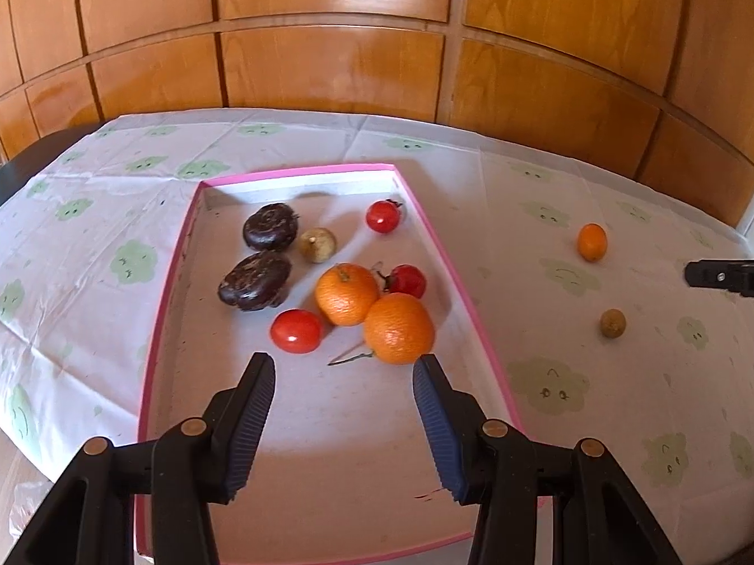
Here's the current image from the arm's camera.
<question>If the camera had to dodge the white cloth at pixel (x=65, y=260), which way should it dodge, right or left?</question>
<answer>right</answer>
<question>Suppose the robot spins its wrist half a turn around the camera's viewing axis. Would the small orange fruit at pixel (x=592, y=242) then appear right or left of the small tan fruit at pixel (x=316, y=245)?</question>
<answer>left</answer>
